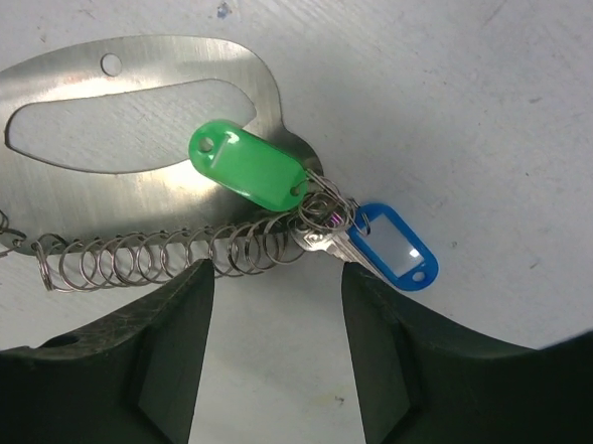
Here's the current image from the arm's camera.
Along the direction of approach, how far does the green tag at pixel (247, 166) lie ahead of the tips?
3.3 centimeters
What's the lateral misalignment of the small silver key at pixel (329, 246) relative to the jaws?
2.2 centimeters right
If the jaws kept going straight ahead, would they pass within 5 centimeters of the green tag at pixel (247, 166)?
yes
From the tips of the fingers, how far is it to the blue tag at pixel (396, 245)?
5.6 centimeters
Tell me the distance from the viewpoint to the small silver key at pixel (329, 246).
17.3 centimeters
